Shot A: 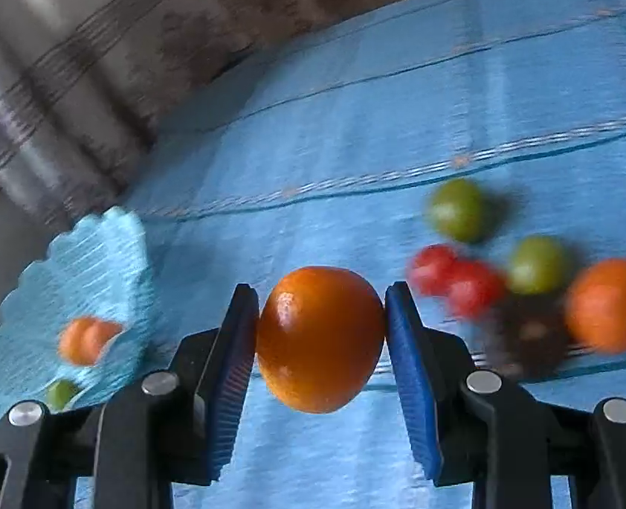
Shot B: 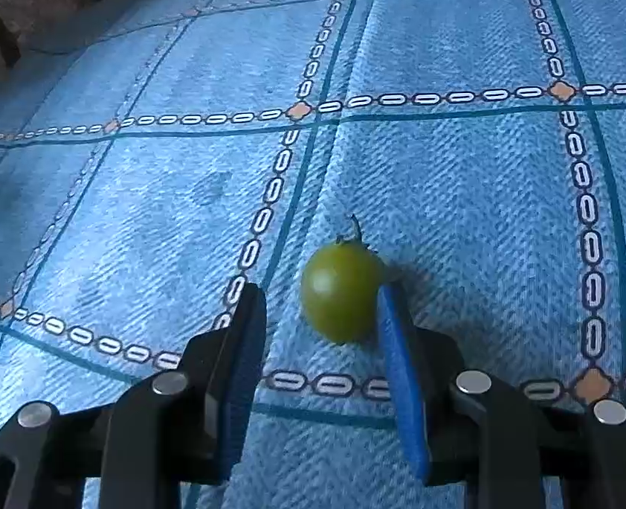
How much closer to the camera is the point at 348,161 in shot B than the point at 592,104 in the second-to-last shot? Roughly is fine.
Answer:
4 cm.
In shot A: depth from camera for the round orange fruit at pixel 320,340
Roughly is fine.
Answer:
11 cm.
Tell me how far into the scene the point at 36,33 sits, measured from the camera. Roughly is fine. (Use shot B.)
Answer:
41 cm.
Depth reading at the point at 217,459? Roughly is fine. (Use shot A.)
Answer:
8 cm.
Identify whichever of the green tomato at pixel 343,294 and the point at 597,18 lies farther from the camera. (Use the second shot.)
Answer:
The point at 597,18.
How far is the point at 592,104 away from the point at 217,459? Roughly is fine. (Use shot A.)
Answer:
27 cm.
